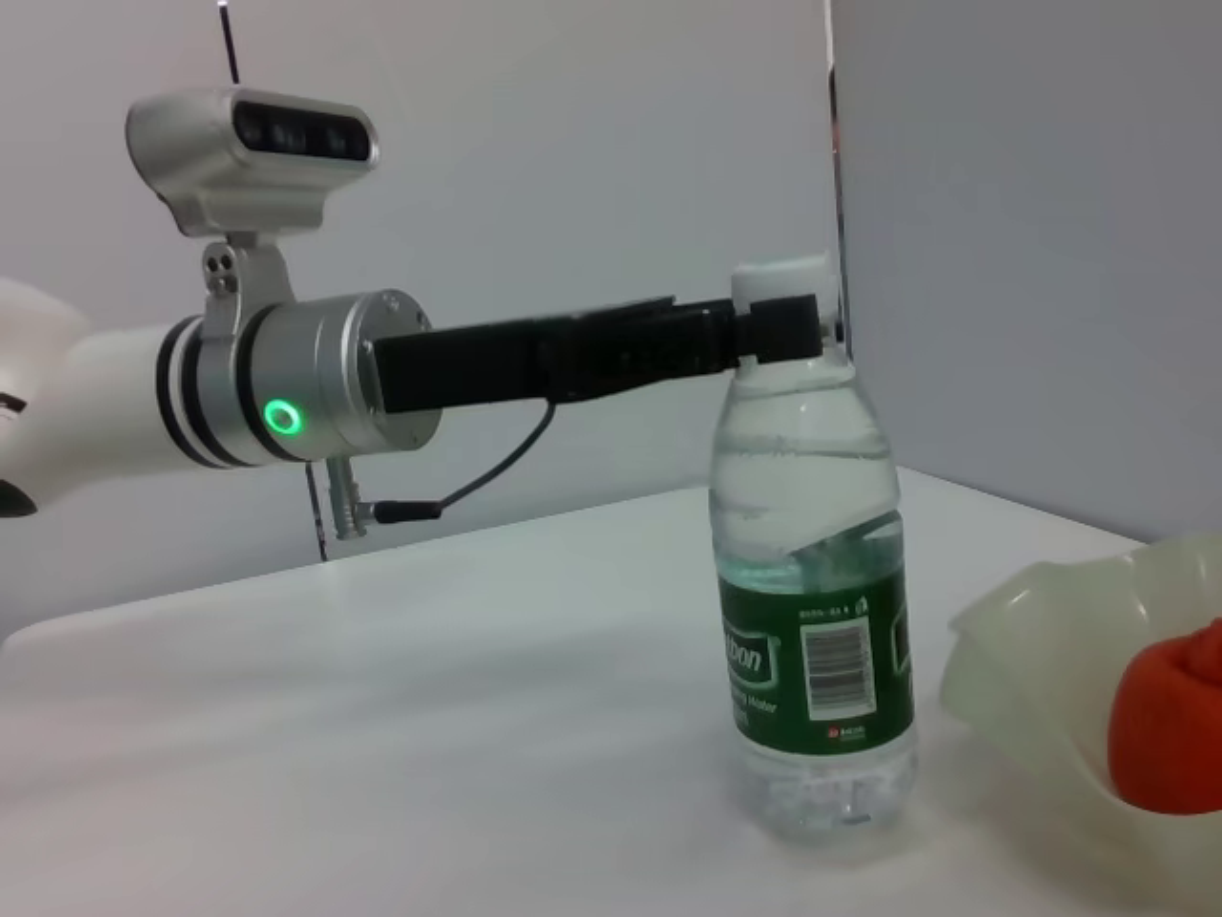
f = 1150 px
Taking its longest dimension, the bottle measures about 15.0 cm.
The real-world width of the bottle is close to 5.7 cm.
